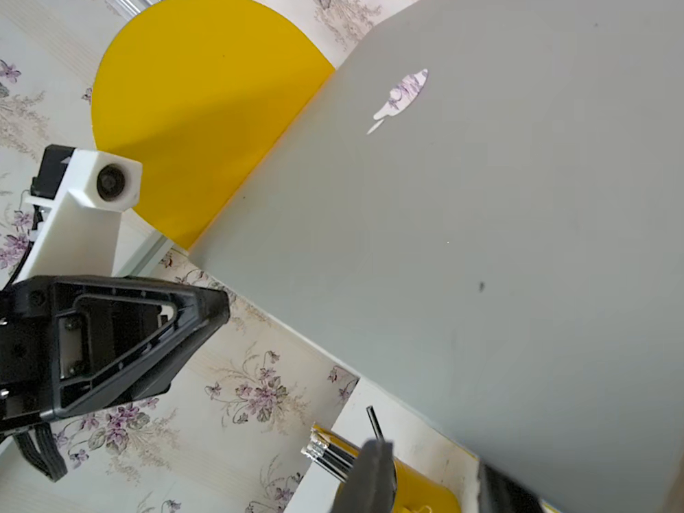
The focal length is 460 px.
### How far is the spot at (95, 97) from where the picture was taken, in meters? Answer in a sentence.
From where the picture was taken, the spot at (95, 97) is about 0.358 meters away.

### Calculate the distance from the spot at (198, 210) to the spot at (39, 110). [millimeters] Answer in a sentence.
The estimated distance from the spot at (39, 110) to the spot at (198, 210) is 415 millimeters.

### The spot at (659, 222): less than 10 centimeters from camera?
yes

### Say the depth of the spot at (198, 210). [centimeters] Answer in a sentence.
The range from the camera to the spot at (198, 210) is 39.6 centimeters.

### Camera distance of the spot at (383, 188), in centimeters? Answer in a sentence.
Seen from the camera, the spot at (383, 188) lies at a depth of 17.4 centimeters.

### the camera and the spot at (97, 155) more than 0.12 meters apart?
yes

